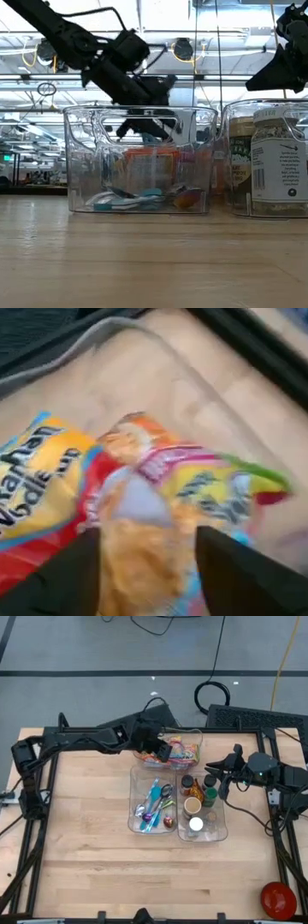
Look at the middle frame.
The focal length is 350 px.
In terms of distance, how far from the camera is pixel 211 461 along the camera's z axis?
187mm

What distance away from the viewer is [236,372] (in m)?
0.420

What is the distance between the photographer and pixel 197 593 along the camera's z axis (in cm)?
13.4

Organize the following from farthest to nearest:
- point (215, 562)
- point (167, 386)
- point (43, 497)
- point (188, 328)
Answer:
point (188, 328) > point (167, 386) > point (43, 497) > point (215, 562)

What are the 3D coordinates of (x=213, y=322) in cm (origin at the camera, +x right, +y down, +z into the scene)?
(7.0, -16.9, 43.7)

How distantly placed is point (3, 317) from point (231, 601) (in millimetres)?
741

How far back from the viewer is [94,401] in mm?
306

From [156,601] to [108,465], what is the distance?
0.198ft

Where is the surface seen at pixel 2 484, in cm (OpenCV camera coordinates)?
(-5.7, 0.9, 12.4)

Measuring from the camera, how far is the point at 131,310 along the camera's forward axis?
0.377m

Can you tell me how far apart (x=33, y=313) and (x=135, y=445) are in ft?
2.084

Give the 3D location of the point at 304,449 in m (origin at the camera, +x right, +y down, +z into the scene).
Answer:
(0.162, -0.013, 0.399)

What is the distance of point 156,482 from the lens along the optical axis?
171mm

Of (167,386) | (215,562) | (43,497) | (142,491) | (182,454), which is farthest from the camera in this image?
(167,386)

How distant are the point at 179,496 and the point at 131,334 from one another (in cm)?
26.3

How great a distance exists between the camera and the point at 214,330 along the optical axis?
0.440 metres

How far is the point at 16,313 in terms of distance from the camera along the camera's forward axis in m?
0.688

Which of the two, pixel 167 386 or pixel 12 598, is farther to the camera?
pixel 167 386

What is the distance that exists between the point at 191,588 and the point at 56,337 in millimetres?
261

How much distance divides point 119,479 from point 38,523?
4.1 centimetres

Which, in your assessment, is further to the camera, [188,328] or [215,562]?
[188,328]

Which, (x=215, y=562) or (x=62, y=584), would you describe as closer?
(x=62, y=584)

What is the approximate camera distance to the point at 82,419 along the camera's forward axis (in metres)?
0.290
